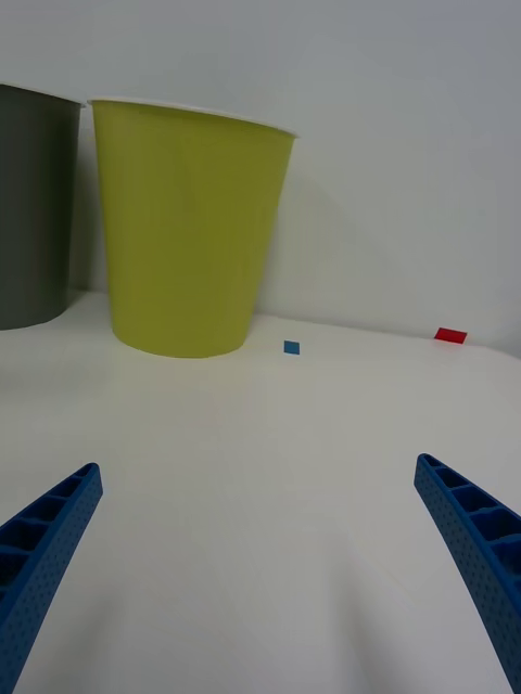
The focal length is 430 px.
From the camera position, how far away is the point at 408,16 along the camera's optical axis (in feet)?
1.498

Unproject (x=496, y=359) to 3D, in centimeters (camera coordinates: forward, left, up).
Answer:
(58.2, -32.7, -1.6)

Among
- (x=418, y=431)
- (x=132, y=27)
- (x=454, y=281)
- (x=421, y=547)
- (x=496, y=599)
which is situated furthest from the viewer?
(x=454, y=281)

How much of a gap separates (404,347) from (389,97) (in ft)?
1.003

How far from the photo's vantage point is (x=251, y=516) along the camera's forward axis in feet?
0.851

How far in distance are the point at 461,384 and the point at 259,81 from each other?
1.371 feet

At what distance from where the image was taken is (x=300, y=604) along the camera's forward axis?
0.691 ft

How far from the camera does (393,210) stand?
547mm

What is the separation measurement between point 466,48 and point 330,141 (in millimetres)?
172

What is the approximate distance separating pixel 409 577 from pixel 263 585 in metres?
0.084

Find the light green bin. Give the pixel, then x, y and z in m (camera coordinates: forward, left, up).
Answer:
[190, 228], at (0.381, 0.061, 0.107)

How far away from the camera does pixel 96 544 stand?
224 mm

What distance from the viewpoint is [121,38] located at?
0.468 metres

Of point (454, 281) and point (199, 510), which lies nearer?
point (199, 510)

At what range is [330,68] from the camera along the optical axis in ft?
1.566

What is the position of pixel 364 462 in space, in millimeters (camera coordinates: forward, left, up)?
(326, -81, -88)

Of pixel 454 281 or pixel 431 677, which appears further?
pixel 454 281

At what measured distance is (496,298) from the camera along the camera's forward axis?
600mm
